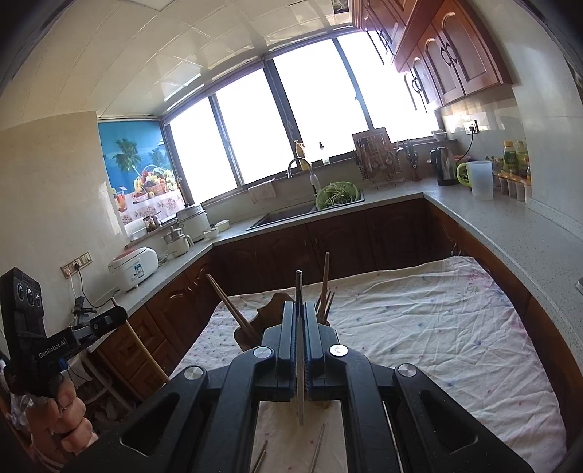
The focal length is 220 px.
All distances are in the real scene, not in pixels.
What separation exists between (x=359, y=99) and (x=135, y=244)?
7.290 ft

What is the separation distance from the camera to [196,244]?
1.698m

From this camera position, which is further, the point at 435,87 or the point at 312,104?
the point at 312,104

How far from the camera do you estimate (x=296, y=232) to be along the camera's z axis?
4.558 feet

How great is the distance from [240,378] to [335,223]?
128.0 centimetres

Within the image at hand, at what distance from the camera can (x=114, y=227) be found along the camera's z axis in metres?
1.298

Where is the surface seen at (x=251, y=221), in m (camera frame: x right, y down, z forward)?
(-0.375, -0.236, 1.841)

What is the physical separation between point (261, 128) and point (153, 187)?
1212 millimetres

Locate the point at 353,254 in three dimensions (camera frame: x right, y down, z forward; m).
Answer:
(0.354, 0.028, 1.354)

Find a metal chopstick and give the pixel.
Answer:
[300,364]

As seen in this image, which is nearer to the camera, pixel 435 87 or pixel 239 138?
pixel 435 87

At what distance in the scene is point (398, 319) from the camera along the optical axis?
0.433 meters

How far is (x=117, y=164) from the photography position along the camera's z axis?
4.677 feet

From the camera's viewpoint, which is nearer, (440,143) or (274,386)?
(274,386)

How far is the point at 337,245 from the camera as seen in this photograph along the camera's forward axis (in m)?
1.359

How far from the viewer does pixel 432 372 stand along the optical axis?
0.924 feet

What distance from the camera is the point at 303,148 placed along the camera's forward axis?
5.667 feet

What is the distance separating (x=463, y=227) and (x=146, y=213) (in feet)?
7.504
